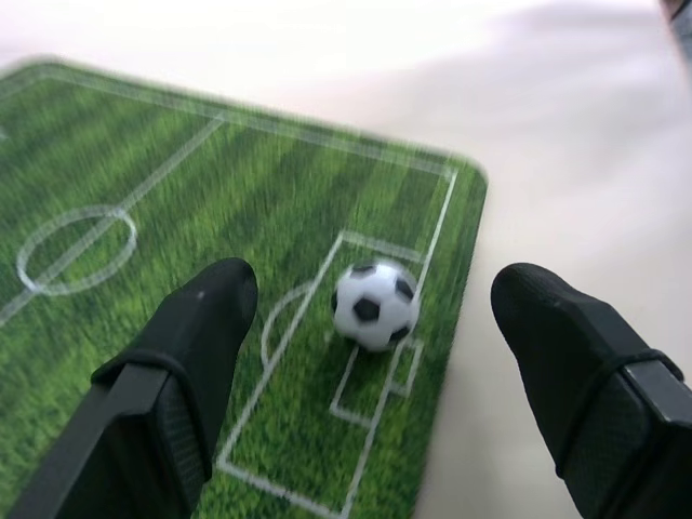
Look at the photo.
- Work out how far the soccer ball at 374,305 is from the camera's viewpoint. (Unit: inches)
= 4.5
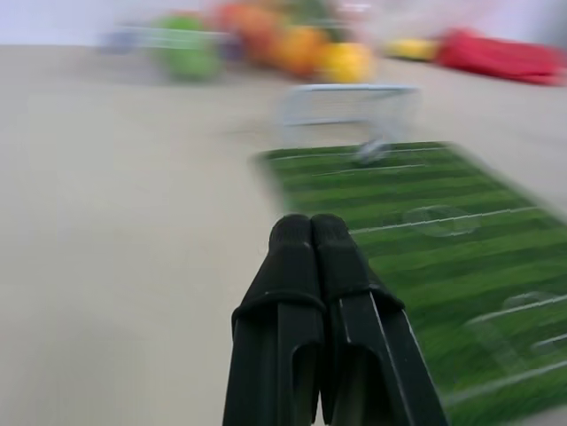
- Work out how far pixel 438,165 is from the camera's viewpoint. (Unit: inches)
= 12.8
